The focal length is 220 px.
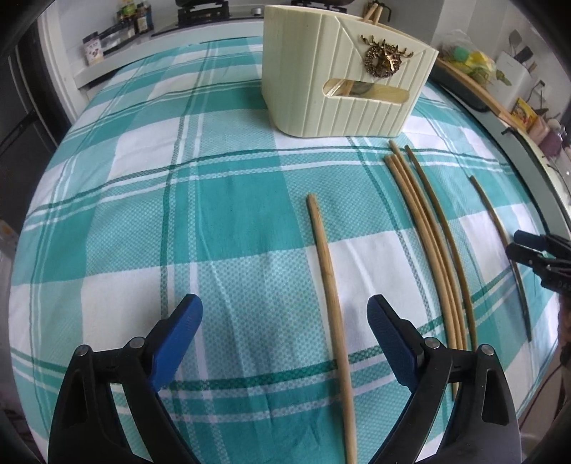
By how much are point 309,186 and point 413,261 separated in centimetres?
10.1

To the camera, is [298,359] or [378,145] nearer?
[298,359]

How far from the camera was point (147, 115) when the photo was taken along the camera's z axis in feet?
0.699

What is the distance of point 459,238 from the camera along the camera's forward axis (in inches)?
6.32

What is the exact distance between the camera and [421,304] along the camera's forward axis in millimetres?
129

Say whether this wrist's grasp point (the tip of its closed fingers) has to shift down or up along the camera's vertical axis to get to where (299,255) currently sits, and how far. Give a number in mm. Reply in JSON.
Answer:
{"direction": "up", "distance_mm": 23}

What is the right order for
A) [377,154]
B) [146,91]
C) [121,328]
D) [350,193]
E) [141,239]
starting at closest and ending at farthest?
[121,328], [141,239], [350,193], [377,154], [146,91]

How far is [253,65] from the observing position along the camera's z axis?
293mm

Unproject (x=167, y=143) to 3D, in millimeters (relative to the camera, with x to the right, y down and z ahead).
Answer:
(-116, -93, 186)

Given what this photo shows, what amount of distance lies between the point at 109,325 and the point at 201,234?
0.316 feet

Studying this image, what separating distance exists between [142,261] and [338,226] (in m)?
0.141

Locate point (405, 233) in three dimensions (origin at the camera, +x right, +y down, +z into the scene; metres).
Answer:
(0.098, -0.002, 0.157)

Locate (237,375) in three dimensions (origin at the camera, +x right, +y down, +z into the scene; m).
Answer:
(-0.026, 0.078, 0.105)

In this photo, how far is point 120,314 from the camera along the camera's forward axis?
0.366ft

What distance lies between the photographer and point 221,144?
18.8 cm

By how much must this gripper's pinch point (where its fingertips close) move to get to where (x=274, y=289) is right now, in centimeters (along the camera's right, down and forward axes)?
(-0.5, -0.3, 0.0)

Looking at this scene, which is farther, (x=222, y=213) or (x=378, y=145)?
(x=378, y=145)

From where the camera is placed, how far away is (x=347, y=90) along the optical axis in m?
0.156

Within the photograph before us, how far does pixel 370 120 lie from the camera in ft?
0.623

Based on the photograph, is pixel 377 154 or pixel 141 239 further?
pixel 377 154

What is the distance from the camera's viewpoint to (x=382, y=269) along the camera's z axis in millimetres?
141

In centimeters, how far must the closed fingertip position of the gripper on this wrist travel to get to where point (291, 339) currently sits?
2.8

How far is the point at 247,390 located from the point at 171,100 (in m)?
0.329

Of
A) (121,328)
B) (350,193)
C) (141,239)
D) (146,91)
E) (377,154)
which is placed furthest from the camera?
(146,91)

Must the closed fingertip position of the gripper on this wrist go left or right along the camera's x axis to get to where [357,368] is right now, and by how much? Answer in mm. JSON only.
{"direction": "right", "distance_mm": 45}

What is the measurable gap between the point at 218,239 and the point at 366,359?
0.405 ft

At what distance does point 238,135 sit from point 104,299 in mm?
184
